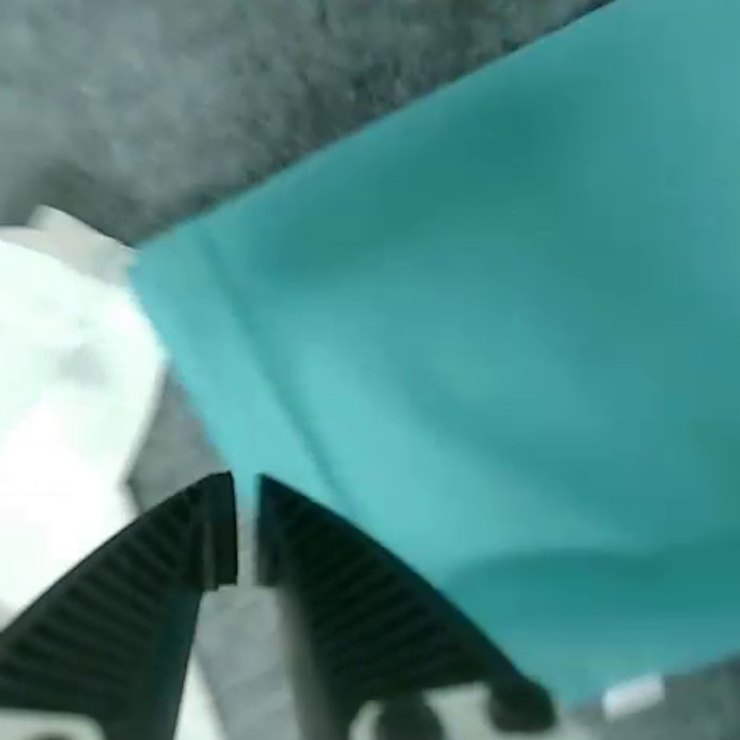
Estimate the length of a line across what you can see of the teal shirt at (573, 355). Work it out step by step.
Physical size ≈ 15.7 cm
Endpoints: (438, 91), (728, 657)
Size in the image = √((728 - 438)² + (657 - 91)²) = 636 px
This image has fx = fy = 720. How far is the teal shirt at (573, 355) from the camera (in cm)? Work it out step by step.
Distance = focal length × physical size / size in the image = 720 × 15.7 / 636 = 17.8 cm
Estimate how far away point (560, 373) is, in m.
0.18
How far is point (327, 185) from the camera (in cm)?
17.6
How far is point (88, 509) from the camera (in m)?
0.19
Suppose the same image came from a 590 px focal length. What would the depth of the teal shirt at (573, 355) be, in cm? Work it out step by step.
Distance = focal length × physical size / size in the image = 590 × 15.7 / 636 = 14.6 cm
